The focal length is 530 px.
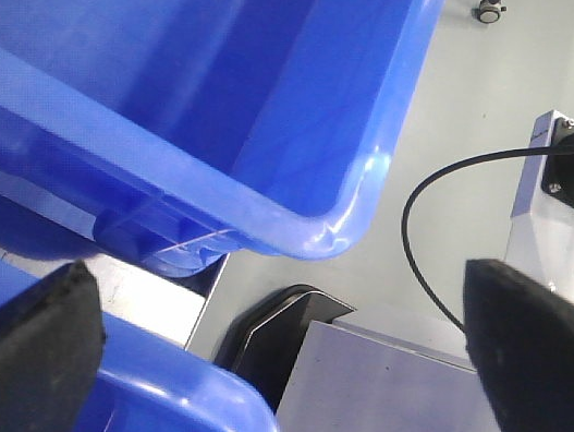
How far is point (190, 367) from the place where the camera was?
15.9 centimetres

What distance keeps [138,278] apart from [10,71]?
6.57 inches

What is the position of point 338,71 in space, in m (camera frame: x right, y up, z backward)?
(0.026, 0.073, -0.266)

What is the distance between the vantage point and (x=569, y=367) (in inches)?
3.06

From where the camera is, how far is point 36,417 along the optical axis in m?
0.083

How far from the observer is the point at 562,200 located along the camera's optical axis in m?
0.469

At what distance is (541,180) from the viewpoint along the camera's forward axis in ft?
1.546

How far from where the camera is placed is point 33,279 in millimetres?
144

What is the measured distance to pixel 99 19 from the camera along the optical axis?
12.80 inches

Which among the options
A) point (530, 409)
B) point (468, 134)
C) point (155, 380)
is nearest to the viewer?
point (530, 409)

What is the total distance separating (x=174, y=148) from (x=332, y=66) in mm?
140

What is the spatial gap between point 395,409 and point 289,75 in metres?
0.522

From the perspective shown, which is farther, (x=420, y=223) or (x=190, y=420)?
(x=420, y=223)

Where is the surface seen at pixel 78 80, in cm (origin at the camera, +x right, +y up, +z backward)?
(-12.4, 8.1, -31.2)

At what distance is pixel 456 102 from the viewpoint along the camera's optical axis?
4.950 ft

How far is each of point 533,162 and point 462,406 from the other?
305 mm

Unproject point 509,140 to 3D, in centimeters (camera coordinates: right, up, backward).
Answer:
(63.9, 21.9, -154.1)

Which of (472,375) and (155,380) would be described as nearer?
(155,380)

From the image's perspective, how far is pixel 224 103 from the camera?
0.353m

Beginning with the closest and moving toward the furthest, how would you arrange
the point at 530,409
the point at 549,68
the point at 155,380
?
the point at 530,409 → the point at 155,380 → the point at 549,68

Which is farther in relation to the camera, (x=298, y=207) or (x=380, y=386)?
(x=380, y=386)

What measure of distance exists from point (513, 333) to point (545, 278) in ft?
1.411

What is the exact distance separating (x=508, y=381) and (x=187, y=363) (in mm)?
93
